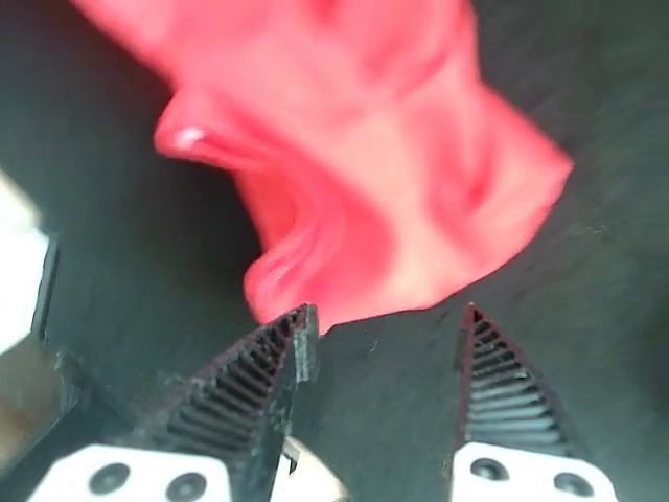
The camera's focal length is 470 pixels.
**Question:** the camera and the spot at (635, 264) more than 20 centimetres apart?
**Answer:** Yes

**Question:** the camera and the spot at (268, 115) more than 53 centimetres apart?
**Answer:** No

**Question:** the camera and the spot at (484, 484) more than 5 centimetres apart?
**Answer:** Yes

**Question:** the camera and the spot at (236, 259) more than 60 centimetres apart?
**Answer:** No

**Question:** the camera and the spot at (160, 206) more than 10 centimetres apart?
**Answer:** Yes

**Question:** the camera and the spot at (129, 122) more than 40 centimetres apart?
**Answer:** No

